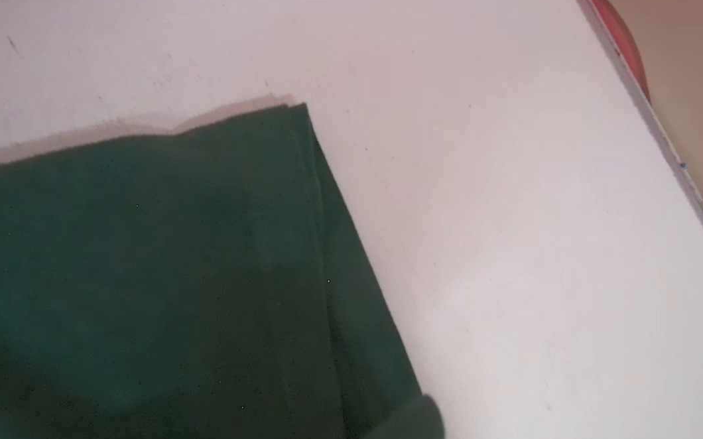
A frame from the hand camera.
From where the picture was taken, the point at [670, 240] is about 21 centimeters away.
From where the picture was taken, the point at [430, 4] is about 20 centimeters away.
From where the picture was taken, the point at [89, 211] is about 14 centimeters away.
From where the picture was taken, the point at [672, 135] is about 28 centimeters away.
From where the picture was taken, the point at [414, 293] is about 17 centimeters away.
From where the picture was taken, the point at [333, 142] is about 18 centimeters away.
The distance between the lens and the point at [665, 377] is 19 centimeters.
